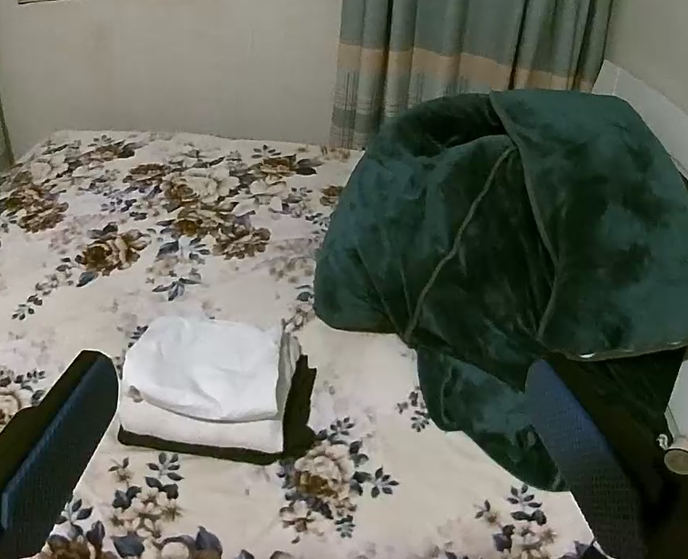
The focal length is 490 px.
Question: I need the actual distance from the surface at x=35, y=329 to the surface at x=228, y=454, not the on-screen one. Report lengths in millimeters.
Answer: about 564 mm

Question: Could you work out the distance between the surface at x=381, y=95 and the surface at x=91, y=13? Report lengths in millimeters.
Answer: about 1258 mm

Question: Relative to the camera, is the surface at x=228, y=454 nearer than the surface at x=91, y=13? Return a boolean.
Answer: true

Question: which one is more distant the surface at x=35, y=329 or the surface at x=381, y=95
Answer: the surface at x=381, y=95

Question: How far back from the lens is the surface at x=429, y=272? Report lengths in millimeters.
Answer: about 1077 mm

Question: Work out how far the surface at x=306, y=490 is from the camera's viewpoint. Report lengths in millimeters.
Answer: about 842 mm

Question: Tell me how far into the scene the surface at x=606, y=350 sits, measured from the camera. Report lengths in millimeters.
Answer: about 899 mm

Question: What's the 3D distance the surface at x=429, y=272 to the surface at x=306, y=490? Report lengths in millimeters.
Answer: about 520 mm

